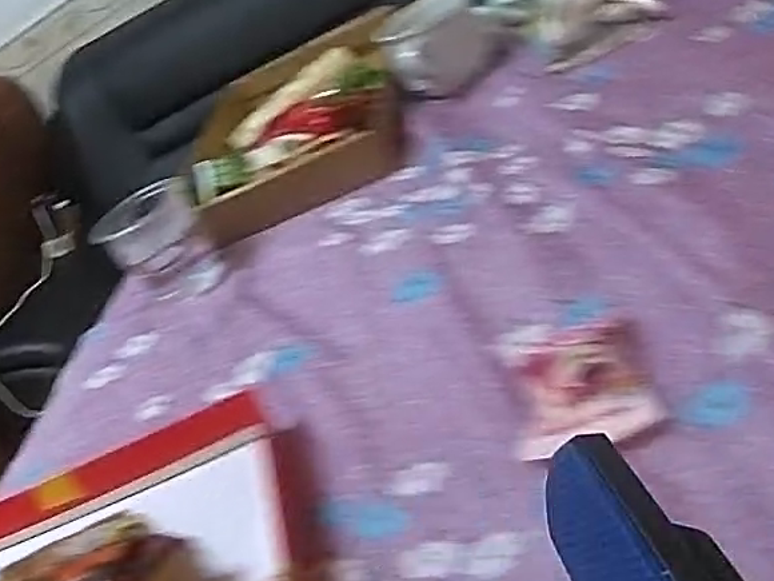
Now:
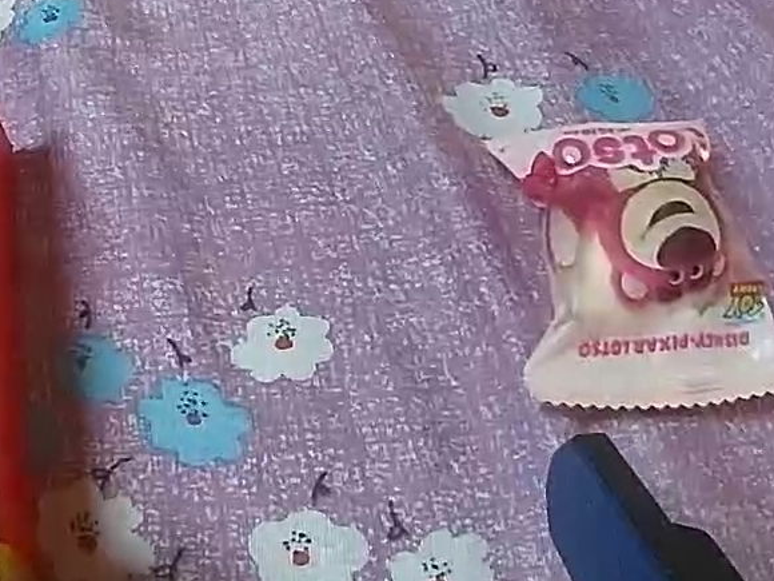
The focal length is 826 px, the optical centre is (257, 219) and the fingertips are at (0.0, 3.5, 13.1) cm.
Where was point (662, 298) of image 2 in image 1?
[585, 398]
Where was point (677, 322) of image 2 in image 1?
[595, 407]
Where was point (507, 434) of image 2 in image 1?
[526, 484]
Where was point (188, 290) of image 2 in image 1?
[373, 468]
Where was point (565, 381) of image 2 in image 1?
[545, 448]
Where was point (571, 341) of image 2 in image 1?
[541, 431]
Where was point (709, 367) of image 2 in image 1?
[619, 423]
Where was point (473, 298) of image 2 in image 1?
[504, 432]
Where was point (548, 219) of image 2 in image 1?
[531, 383]
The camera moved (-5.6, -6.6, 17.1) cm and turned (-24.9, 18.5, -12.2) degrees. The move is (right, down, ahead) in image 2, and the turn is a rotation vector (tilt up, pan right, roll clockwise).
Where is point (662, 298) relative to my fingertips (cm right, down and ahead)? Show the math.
Match in image 1: (585, 398)
Lens distortion: significant, but it mostly cancels in the depth
Without the rotation = (585, 398) rotated by (24.9, -18.5, 12.2) degrees = (295, 66)
Shift in x = 295 − 662 = -367 px
Pixels from centre = 295 − 257 = 38 px
Depth = (focal length × move right − pixels from centre × move ahead) ÷ shift = (826 × (-5.6) − 38 × 17.1) ÷ (-367) = (-4625.6 − 649.8) ÷ (-367) = -5275.4 ÷ (-367) = 14.4 cm
Right of the camera ≈ 7.8 cm
Down from the camera ≈ 1.5 cm
Offset = (right, down, depth) − fingertips = (7.8, 1.5, 14.4) − (0.0, 3.5, 13.1) = (7.8, -2.0, 1.3) cm
Between the fingers? no
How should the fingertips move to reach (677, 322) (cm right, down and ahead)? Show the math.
Match in image 1: (595, 407)
Lens distortion: significant, but it mostly cancels in the depth
Without the rotation = (595, 407) rotated by (24.9, -18.5, 12.2) degrees = (301, 76)
Shift in x = 301 − 677 = -376 px
Pixels from centre = 301 − 257 = 44 px
Depth = (focal length × move right − pixels from centre × move ahead) ÷ shift = (826 × (-5.6) − 44 × 17.1) ÷ (-376) = (-4625.6 − 752.4) ÷ (-376) = -5378 ÷ (-376) = 14.3 cm
Right of the camera ≈ 8.1 cm
Down from the camera ≈ 2.0 cm
Offset = (right, down, depth) − fingertips = (8.1, 2.0, 14.3) − (0.0, 3.5, 13.1) = (8.1, -1.5, 1.2) cm
Between the fingers? no
